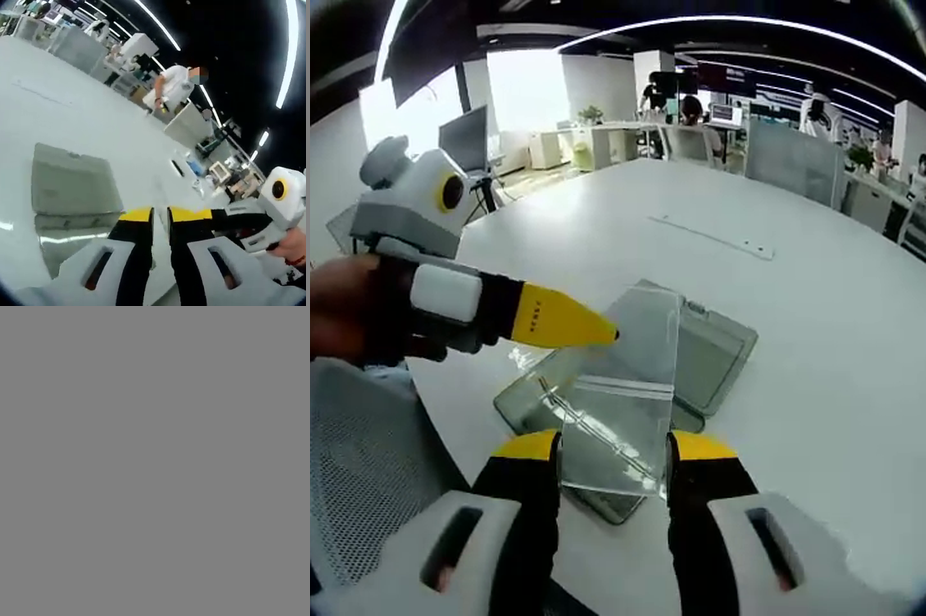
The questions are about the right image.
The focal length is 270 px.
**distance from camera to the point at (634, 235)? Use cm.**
54.4

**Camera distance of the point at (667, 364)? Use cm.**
12.6

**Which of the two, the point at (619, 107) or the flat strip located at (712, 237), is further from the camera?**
point at (619, 107)

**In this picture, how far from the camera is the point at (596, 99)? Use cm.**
431.1

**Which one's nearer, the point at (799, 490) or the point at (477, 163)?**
point at (799, 490)

